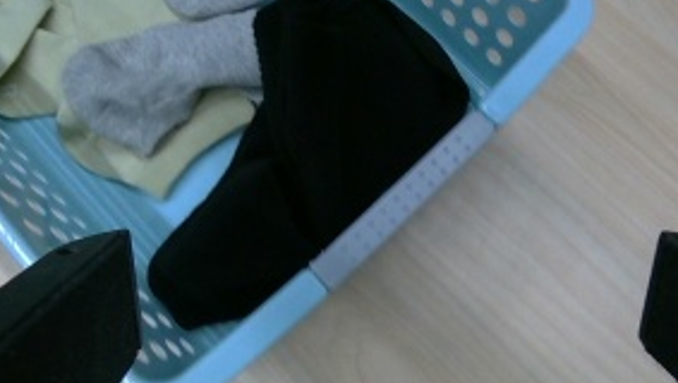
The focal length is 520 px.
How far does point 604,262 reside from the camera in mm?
246

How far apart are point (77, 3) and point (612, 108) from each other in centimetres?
28.3

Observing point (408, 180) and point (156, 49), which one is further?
point (156, 49)

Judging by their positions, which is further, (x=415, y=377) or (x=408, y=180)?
(x=415, y=377)

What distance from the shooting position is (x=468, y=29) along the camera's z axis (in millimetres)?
252

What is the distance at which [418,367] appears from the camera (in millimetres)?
234

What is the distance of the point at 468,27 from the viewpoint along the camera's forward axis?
25.0 cm

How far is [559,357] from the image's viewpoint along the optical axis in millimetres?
234

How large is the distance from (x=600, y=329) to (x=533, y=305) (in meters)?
0.032

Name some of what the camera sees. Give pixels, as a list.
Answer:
- black socks (317, 144)

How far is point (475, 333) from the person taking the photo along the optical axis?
0.237 meters

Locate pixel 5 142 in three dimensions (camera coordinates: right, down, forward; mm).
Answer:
(-152, -22, 239)

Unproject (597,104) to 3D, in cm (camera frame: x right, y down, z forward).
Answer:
(13.4, -4.5, 26.9)

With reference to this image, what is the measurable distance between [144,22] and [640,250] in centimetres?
27.4

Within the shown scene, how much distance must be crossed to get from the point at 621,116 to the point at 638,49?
41mm

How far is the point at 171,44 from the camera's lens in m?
0.260

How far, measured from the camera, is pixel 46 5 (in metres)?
0.275

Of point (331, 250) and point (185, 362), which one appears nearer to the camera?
point (331, 250)
